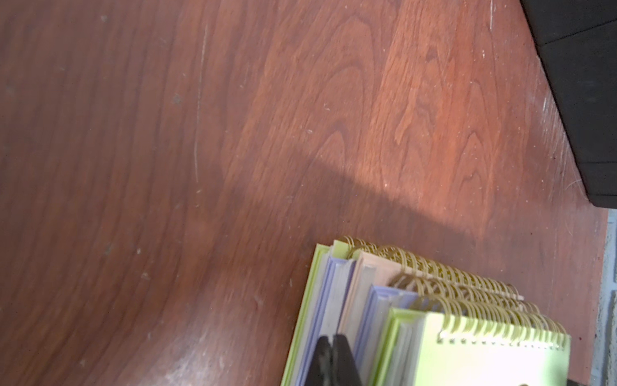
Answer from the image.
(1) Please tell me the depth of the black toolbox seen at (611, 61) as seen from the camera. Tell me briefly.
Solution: Approximately 228 millimetres.
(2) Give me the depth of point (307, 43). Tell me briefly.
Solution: Looks like 134 millimetres.
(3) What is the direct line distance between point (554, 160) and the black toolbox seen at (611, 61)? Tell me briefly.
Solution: Somewhere around 114 millimetres.
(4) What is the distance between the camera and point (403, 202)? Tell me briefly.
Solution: Roughly 174 millimetres.
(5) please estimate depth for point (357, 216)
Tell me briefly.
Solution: Point (357, 216) sits about 155 millimetres away.
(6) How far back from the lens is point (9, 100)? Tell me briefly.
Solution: I'd estimate 89 millimetres.
